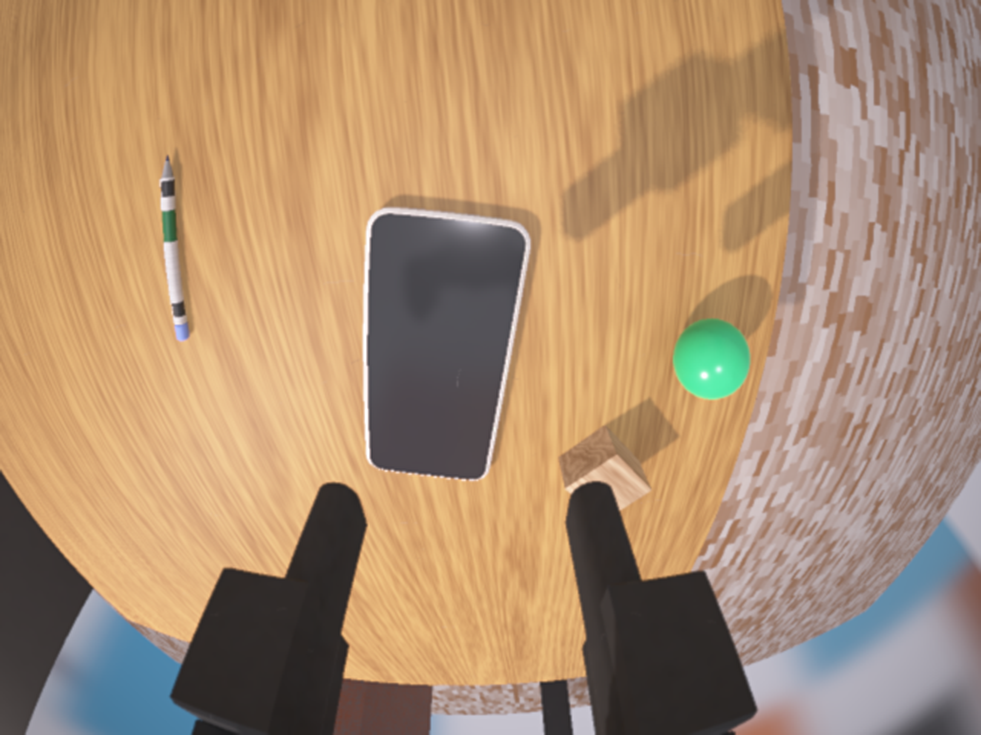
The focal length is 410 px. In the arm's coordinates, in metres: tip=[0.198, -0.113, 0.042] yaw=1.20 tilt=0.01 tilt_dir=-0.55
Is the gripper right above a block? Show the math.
Block: pixel (604, 466)
Spot straight below the gripper: (471, 368)
Offset right in the image ≈ 0.069 m
Offset up in the image ≈ -0.050 m
Image right, in the arm's axes = (cos(yaw), sin(yaw)) = (cos(1.20), sin(1.20)) = (0.362, 0.932)
Image up, in the arm's axes = (-sin(yaw), cos(yaw)) = (-0.932, 0.362)
Move = offset right * image right + offset up * image up = 0.069 * (0.362, 0.932) + (-0.050) * (-0.932, 0.362) = (0.072, 0.046) m
Goal = tip + move = (0.198, -0.113) + (0.072, 0.046) = (0.270, -0.067) m
Distance to move = sqrt(0.072^2 + 0.046^2) = 0.085 m
Lined up (within 0.02 m)? 0.085 >= 0.02, so no
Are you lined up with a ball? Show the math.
Ball: pixel (711, 359)
Spot straight below the gripper: (471, 368)
Offset right in the image ≈ 0.108 m
Offset up in the image ≈ 0.018 m
Image right, in the arm's axes = (cos(yaw), sin(yaw)) = (cos(1.20), sin(1.20)) = (0.362, 0.932)
Image up, in the arm's axes = (-sin(yaw), cos(yaw)) = (-0.932, 0.362)
Move = offset right * image right + offset up * image up = 0.108 * (0.362, 0.932) + 0.018 * (-0.932, 0.362) = (0.022, 0.107) m
Goal = tip + move = (0.198, -0.113) + (0.022, 0.107) = (0.220, -0.006) m
Distance to move = sqrt(0.022^2 + 0.107^2) = 0.109 m
Lined up (within 0.02 m)? 0.109 >= 0.02, so no
